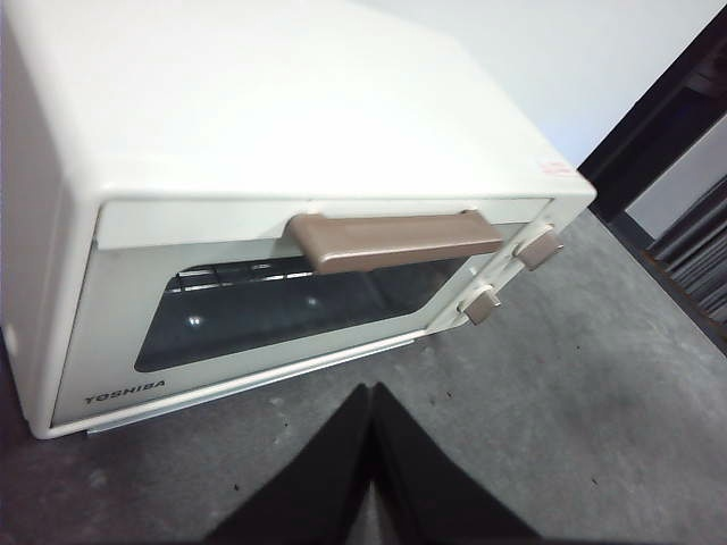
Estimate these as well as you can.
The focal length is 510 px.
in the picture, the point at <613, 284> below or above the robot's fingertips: above
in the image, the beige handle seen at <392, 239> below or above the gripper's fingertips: above
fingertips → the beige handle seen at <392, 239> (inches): 5
